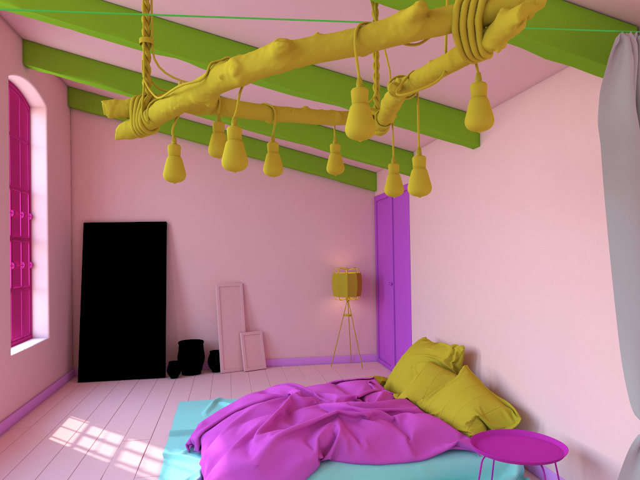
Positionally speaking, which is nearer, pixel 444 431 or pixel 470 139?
pixel 444 431

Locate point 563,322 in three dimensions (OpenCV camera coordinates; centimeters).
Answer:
(168, 53, 383)

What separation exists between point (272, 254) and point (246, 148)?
1635mm

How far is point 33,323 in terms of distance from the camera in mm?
6874

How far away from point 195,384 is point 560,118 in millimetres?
5495

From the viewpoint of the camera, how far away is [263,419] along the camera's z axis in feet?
14.4

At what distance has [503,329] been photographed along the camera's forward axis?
466 centimetres

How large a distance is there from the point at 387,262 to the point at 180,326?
3.20 metres

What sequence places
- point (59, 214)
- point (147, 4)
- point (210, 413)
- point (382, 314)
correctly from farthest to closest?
point (382, 314) > point (59, 214) > point (210, 413) > point (147, 4)

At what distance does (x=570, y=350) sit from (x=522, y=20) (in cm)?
273

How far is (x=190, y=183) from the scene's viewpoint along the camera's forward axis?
27.0 feet

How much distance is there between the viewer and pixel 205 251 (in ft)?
27.1

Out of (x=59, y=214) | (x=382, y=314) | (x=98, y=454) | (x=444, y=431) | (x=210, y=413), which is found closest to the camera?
(x=444, y=431)

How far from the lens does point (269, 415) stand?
14.7 feet

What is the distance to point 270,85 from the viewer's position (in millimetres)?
4776

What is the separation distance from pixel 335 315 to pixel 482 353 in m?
3.73

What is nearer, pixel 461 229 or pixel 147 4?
pixel 147 4

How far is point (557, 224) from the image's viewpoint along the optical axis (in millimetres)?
3883

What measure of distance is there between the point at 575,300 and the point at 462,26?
2.53 meters

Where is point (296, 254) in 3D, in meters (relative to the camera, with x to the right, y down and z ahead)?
(-0.36, 0.13, 8.48)

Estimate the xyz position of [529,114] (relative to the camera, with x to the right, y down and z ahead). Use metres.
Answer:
(1.59, -1.00, 4.22)

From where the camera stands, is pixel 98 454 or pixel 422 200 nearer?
pixel 98 454

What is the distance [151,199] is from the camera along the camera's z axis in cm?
814
